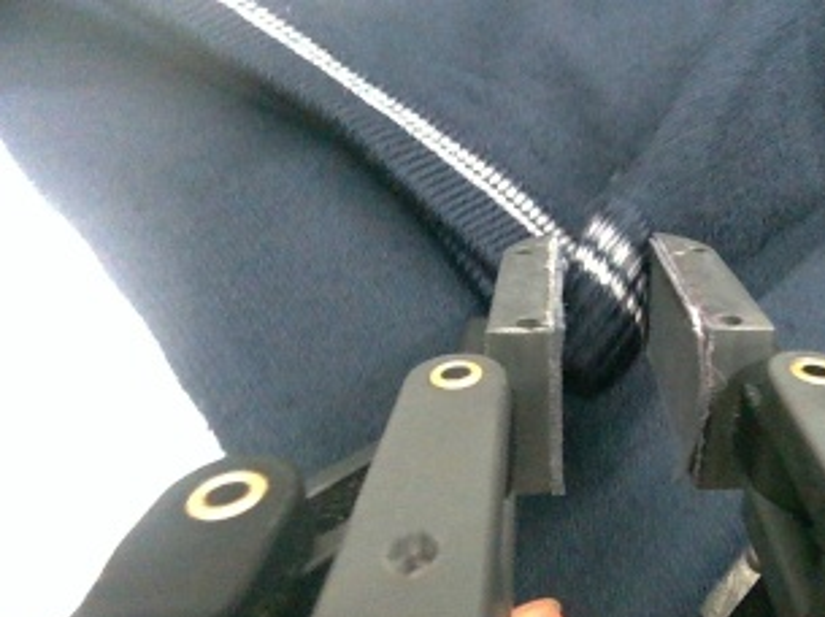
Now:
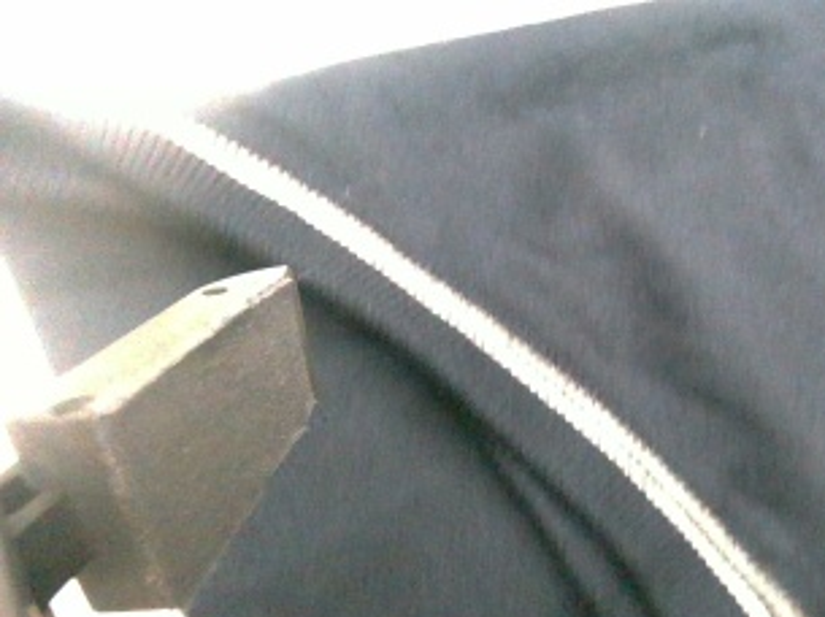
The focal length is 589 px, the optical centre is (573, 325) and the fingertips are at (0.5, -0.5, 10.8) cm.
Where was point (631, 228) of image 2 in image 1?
[570, 62]
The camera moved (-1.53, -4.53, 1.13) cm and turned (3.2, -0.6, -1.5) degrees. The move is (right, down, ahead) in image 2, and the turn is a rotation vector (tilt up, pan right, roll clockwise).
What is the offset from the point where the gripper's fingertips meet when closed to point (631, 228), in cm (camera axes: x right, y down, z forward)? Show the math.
Same point in image 1: (570, 62)
Lens distortion: small
With the camera's turn undone = (570, 62) rotated by (-3.2, 0.6, 1.5) degrees = (582, 101)
Shift in y = 101 - 228 = -127 px
Pixels from centre = 101 - 325 = -224 px
Depth = (focal length * move down - pixels from centre * move ahead) / shift = (589 * (-4.53) - (-224) * 1.13) / (-127) = (-2668.17 - (-253.12)) / (-127) = -2415.05 / (-127) = 19.0 cm
Right of the camera = (x - centre x) * depth / focal length = (631 - 573) * 19.0 / 589 = 1.9 cm
Down from the camera = (y - centre y) * depth / focal length = (228 - 325) * 19.0 / 589 = -3.1 cm
Offset = (right, down, depth) - fingertips = (1.9, -3.1, 19.0) - (0.5, -0.5, 10.8) = (1.4, -2.6, 8.2) cm
Between the fingers? no
